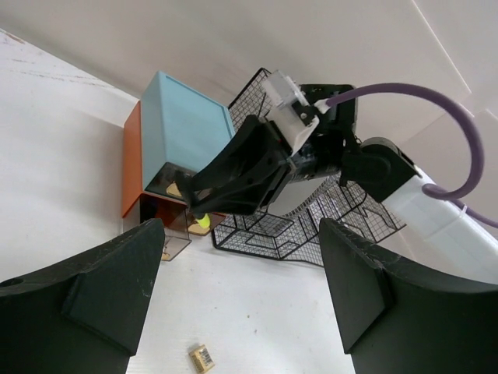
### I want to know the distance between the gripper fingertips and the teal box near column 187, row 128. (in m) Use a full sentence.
The teal box near column 187, row 128 is located 0.378 metres from the end effector's fingertips.

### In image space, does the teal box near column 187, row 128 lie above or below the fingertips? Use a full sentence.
In the photo, the teal box near column 187, row 128 is above the fingertips.

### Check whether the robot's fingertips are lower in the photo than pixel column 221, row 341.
No.

